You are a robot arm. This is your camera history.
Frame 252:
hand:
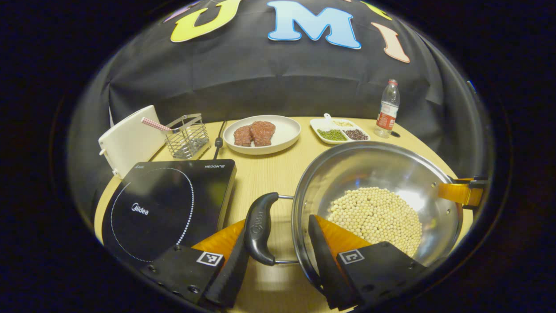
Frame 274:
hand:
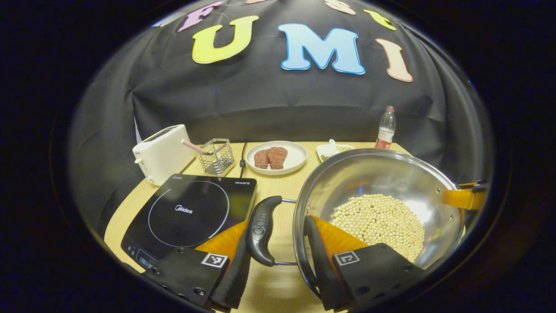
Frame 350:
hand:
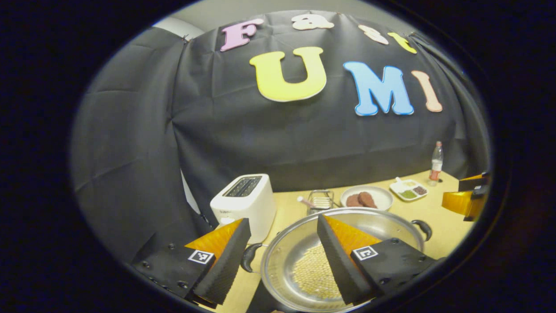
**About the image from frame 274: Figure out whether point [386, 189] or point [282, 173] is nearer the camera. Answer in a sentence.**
Point [282, 173] and point [386, 189] differ in depth, and the closer of them is point [386, 189].

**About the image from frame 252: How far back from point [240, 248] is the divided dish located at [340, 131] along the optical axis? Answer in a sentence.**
The extra depth of the divided dish located at [340, 131] over point [240, 248] is 0.314 metres.

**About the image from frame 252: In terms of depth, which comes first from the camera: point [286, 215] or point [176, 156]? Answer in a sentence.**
Comparing point [286, 215] and point [176, 156], the smaller distance from the camera belongs to point [286, 215].

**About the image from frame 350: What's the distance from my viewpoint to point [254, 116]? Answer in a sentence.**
The z-distance from the camera to point [254, 116] is 0.619 metres.

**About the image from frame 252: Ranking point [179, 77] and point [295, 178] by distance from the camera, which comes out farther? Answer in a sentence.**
Of point [179, 77] and point [295, 178], the more remote from the camera is point [179, 77].

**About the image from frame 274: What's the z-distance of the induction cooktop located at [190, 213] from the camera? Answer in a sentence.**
The induction cooktop located at [190, 213] is at a depth of 0.232 metres.

